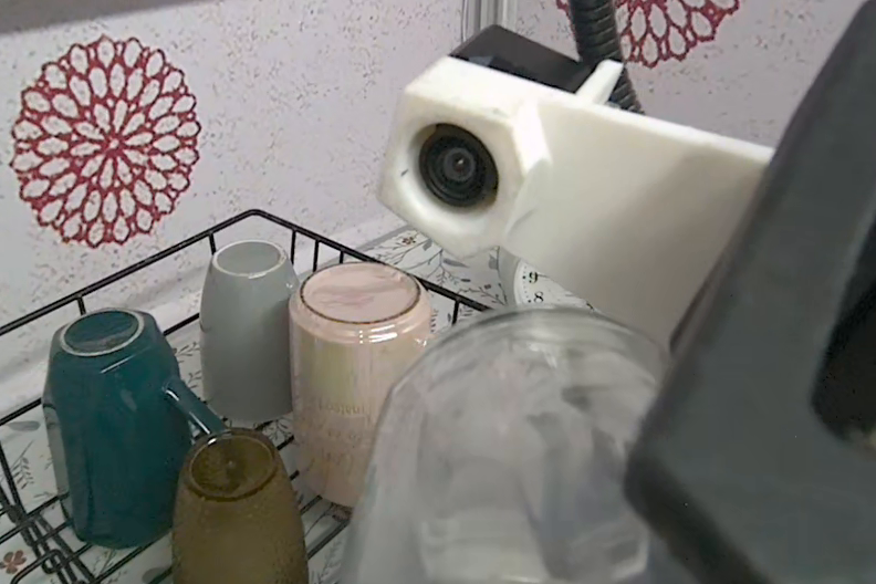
Which half of the picture would contain the dark teal mug near (128, 414), left or right, after a flip that keeps the left and right edges where they are? Left.
When adding a border on one side to centre the amber tumbler near (239, 524), which side gets the border, left or right? Left.
Trimming one side off the image so that the dark teal mug near (128, 414) is cut out, which side goes, the right or left? Left.
